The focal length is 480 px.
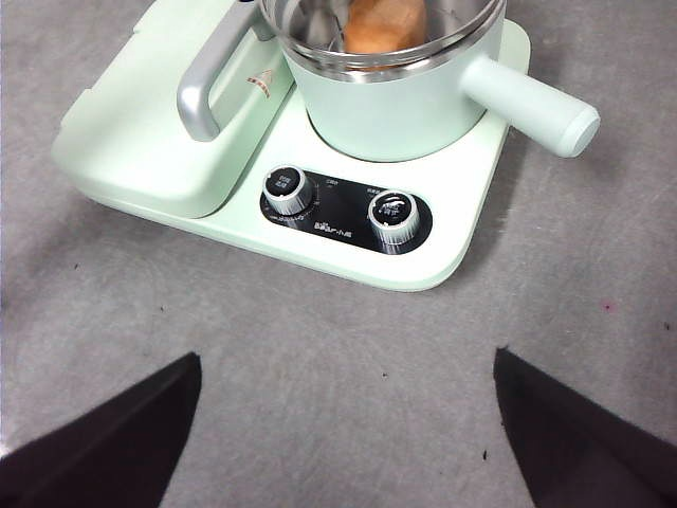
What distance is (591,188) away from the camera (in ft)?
1.237

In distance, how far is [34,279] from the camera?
457 mm

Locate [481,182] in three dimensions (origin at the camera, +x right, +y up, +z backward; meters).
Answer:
(0.095, 0.050, -0.338)

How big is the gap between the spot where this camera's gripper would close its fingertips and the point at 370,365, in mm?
234

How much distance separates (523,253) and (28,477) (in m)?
0.348

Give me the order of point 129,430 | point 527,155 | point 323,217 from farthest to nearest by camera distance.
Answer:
point 527,155 → point 323,217 → point 129,430

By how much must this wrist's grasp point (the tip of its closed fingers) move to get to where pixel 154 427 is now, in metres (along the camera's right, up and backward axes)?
(-0.040, -0.006, 0.025)

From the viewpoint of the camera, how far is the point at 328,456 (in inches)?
12.91

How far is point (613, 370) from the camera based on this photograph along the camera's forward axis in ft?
1.032

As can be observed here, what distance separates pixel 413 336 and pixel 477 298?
2.19 inches

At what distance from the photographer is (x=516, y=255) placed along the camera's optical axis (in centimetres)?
36.5

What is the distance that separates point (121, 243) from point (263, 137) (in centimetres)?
17.8

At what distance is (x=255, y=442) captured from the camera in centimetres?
34.3

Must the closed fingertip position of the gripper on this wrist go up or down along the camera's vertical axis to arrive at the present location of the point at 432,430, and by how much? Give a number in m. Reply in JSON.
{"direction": "down", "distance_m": 0.090}

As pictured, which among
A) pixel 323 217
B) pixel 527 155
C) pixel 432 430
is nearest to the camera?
pixel 432 430

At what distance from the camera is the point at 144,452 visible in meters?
0.094

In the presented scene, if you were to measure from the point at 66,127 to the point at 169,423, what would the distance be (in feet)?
1.310

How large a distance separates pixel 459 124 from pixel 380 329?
0.161 meters

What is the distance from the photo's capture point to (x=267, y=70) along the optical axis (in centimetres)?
39.4

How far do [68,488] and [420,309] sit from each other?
305mm

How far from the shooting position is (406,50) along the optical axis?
277 mm

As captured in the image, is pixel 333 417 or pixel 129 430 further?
pixel 333 417

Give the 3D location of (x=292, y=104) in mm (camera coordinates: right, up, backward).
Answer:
(-47, 128, -410)

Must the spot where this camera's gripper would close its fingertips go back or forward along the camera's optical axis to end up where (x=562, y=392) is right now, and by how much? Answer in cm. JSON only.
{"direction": "back", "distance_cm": 2.6}

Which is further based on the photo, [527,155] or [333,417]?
[527,155]

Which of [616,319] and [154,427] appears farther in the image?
[616,319]

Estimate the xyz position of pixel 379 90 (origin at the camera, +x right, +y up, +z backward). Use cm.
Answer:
(2.0, 10.1, -29.7)
